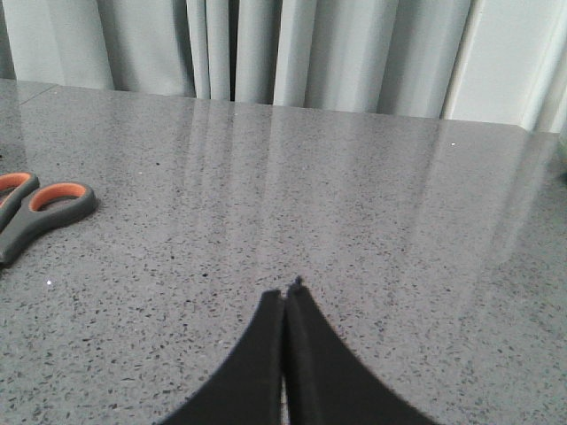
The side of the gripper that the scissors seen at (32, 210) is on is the left.
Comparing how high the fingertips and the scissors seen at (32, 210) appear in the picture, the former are lower.
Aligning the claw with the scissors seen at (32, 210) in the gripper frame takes 6.4 inches to the left and 1.3 inches down.
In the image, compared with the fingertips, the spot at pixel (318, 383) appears lower.
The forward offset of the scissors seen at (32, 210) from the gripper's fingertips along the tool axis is 6.6 inches.
